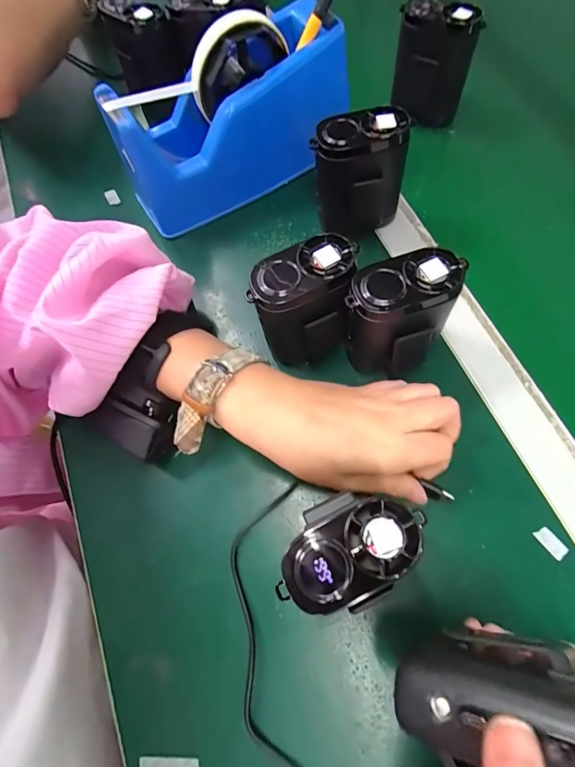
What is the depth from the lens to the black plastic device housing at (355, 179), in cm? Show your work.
Edge pixels: (359, 110), (359, 237)
Actual size across the view ~ 9.9 cm
Apparent size = 237 - 110 = 127 px
Focal length ~ 390 px
Depth = focal length * actual size / apparent size = 390 * 9.9 / 127 = 30.4 cm
